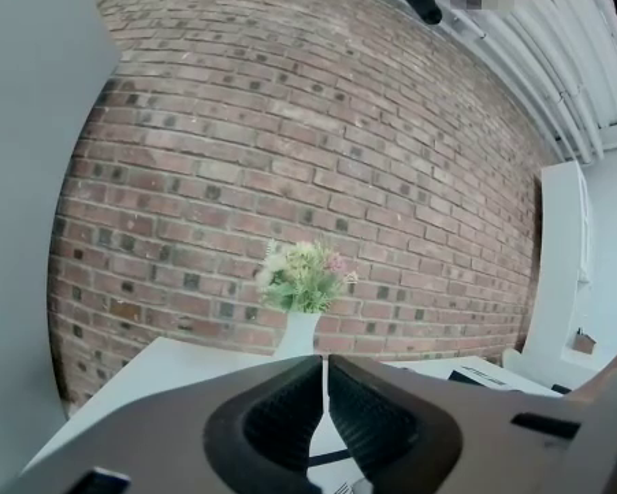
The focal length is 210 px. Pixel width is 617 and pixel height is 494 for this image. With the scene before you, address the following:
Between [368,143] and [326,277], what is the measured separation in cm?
52.9

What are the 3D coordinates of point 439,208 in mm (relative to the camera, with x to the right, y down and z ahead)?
(506, -154, 706)

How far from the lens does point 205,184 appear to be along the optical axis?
527 mm

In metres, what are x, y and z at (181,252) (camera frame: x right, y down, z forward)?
(-0.339, 0.012, 0.512)

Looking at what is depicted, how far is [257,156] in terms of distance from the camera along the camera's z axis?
556 mm

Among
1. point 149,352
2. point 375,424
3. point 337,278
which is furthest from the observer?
point 149,352

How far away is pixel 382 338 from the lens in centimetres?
64.6

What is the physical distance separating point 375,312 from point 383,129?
64.0cm

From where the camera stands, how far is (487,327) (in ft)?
2.61

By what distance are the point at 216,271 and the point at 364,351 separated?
52.7 cm

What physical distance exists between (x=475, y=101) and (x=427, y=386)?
1.42 meters

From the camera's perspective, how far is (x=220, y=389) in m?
0.06

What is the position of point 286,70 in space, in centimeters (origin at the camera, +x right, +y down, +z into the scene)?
(-8.3, -58.6, 57.4)

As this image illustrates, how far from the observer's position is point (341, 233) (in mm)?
610

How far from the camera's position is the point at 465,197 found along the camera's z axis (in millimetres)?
745

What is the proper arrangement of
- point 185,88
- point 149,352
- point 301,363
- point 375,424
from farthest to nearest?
1. point 185,88
2. point 149,352
3. point 301,363
4. point 375,424

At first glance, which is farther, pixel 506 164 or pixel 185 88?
pixel 506 164

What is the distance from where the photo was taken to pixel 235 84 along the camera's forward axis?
21.25 inches

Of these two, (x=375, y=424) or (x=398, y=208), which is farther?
(x=398, y=208)

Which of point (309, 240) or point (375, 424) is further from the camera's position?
point (309, 240)

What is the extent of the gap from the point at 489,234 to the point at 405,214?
54.5cm

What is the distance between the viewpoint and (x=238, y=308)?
1.783ft

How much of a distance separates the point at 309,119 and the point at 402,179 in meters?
0.37
